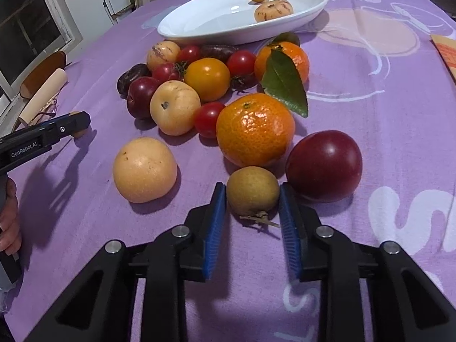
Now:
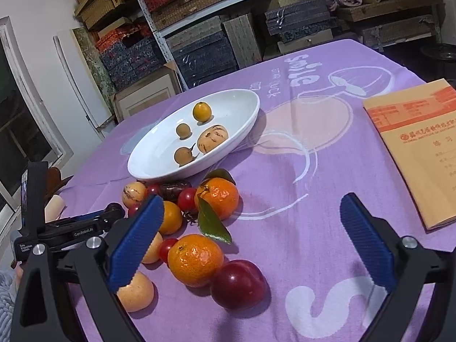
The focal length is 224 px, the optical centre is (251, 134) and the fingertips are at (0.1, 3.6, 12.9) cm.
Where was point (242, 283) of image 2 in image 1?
[349, 160]
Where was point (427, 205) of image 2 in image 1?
out of view
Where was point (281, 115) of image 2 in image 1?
[345, 16]
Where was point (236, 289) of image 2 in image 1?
[335, 166]
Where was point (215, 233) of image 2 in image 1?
[288, 100]
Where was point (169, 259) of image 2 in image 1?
[222, 121]
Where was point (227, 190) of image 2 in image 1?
[301, 57]
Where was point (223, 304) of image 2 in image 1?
[304, 189]
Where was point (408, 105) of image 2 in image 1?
out of view
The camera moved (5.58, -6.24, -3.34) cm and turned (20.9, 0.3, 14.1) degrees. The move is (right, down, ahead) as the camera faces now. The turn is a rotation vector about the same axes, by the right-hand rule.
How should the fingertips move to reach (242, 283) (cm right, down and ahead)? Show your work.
In image 1: (349, 160)
Lens distortion: significant, but it mostly cancels in the depth
Corrected for the turn = (349, 160) rotated by (-20.9, -0.3, -14.1) degrees = (371, 221)
Shift in x = 371 - 242 = 129 px
Pixels from centre = 371 - 251 = 120 px
Depth = (focal length · move right - pixels from centre · move ahead) / shift = (224 · 5.58 - 120 · (-3.34)) / 129 = (1249.92 - (-400.8)) / 129 = 1650.72 / 129 = 12.8 cm
Right of the camera ≈ -0.6 cm
Down from the camera ≈ 10.2 cm
From the fingertips = (right, down, depth) - fingertips = (-0.6, 10.2, 12.8) - (0.1, 3.6, 12.9) = (-0.7, 6.6, -0.1) cm
Between the fingers? no
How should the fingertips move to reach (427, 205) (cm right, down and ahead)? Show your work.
In image 1: out of view, so can't triangulate
Depth ≈ 13.6 cm
Right of the camera ≈ 14.6 cm
Down from the camera ≈ 5.9 cm
From the fingertips = (right, down, depth) - fingertips = (14.6, 5.9, 13.6) - (0.1, 3.6, 12.9) = (14.5, 2.3, 0.7) cm
Between the fingers? no
